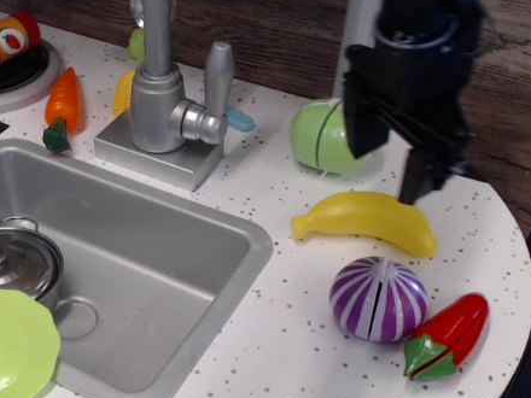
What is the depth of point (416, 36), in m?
0.370
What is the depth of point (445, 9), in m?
0.362
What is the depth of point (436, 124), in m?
0.396
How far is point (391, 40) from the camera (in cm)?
37.3
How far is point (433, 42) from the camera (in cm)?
36.7
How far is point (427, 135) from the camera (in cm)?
41.6
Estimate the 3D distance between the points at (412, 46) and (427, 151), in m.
0.063
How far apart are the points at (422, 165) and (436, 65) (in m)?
0.054
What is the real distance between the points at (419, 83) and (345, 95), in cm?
6.3
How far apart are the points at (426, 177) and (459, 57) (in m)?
0.066
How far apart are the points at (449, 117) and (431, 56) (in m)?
0.036
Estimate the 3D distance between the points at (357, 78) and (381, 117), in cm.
2.8
